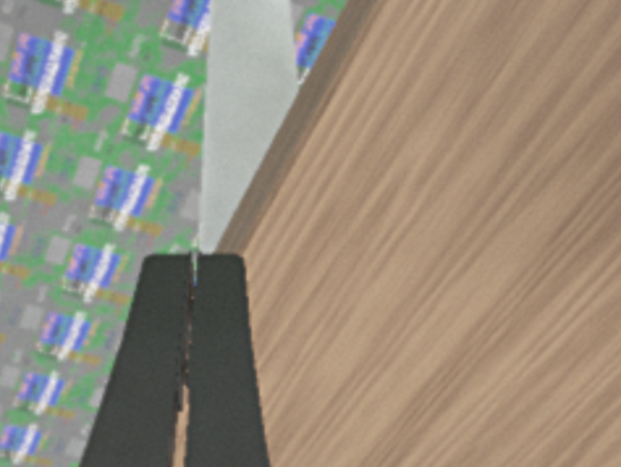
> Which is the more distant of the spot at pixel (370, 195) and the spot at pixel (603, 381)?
The spot at pixel (603, 381)
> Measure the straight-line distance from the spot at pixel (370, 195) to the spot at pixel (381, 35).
Roughly 64 millimetres
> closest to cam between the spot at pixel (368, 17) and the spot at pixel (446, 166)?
The spot at pixel (368, 17)
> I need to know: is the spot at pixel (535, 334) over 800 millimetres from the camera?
Nope
